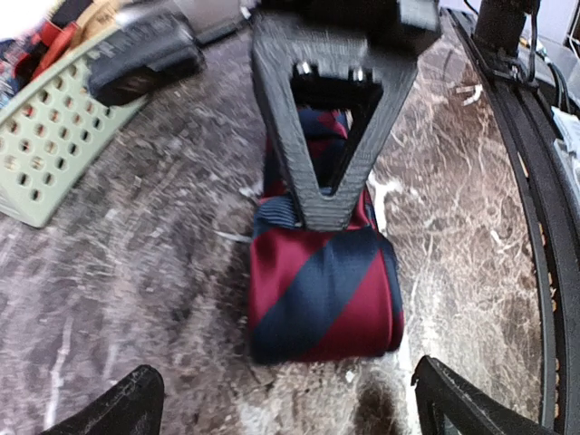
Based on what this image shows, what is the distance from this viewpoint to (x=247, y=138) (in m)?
0.210

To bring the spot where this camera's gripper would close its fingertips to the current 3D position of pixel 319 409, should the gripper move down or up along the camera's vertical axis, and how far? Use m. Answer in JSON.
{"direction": "down", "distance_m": 0.023}

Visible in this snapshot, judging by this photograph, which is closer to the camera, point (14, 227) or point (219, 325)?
point (219, 325)

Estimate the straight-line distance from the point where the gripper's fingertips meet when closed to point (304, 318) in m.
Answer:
0.023

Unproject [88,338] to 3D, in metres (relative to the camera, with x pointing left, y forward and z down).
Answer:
(0.099, 0.129, 0.061)

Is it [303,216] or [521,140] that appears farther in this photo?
[521,140]

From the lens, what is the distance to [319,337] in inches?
3.87

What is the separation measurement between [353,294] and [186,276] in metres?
0.088

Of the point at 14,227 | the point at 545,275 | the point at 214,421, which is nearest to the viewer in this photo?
the point at 214,421

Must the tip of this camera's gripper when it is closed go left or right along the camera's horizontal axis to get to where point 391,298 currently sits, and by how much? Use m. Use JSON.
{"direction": "right", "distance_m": 0.034}

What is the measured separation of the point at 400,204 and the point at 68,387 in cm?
20.3

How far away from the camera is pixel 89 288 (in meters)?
0.147

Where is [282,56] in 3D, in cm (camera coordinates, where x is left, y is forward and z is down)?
(0.0, 10.3, -5.9)

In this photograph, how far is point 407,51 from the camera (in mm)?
104

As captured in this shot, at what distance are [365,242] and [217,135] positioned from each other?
148mm

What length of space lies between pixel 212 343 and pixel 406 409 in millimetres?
88

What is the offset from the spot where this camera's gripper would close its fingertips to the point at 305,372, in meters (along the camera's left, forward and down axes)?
(-0.007, 0.026, 0.010)

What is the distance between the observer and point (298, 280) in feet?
0.330

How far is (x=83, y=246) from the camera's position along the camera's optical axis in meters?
0.164

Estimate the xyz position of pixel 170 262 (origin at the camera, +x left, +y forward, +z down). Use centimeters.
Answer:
(5.8, 15.5, 2.3)

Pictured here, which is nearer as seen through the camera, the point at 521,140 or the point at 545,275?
the point at 545,275

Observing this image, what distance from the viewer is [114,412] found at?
0.062 metres

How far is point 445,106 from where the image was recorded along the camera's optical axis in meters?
0.227

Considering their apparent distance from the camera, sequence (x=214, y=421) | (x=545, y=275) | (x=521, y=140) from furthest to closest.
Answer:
1. (x=521, y=140)
2. (x=545, y=275)
3. (x=214, y=421)

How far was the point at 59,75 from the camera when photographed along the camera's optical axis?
0.498 ft

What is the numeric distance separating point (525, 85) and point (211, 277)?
0.361 m

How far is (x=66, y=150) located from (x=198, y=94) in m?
0.124
